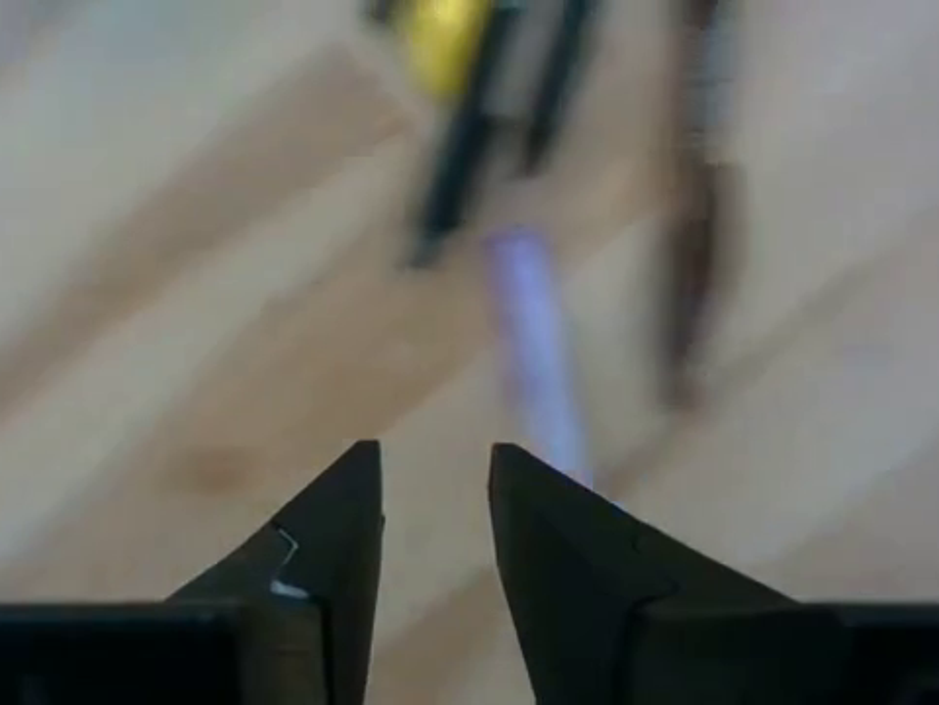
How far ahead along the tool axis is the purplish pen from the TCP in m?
0.071 m
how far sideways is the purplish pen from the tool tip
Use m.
0.034 m right
